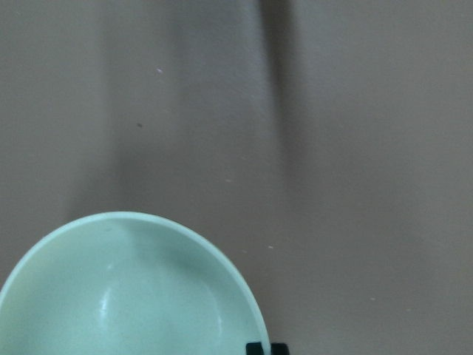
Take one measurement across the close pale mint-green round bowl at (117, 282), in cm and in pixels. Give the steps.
Actual span ≈ 13.3 cm
Edges: (5, 283), (245, 283)
Apparent span = 245 - 5 = 240 px
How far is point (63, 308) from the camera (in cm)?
20.2
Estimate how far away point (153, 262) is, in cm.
21.3
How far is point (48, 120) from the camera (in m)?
0.250
